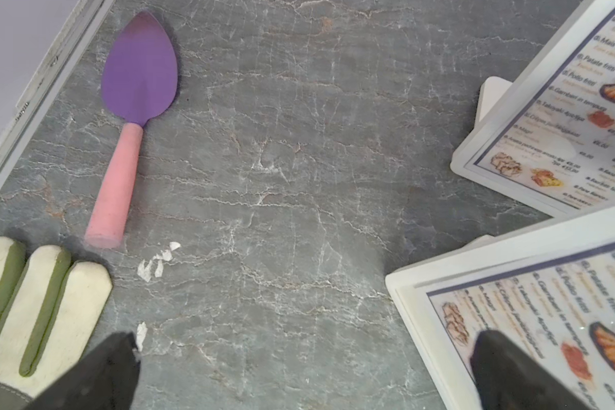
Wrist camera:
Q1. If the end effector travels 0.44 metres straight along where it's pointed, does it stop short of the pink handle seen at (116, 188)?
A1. no

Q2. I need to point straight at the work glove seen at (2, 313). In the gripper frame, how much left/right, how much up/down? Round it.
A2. left by 0.23 metres, down by 0.13 metres

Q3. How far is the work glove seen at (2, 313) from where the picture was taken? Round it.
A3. roughly 0.27 metres

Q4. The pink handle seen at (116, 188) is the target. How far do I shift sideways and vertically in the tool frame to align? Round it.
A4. left by 0.15 metres, down by 0.06 metres

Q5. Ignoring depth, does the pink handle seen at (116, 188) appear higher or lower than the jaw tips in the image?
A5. higher

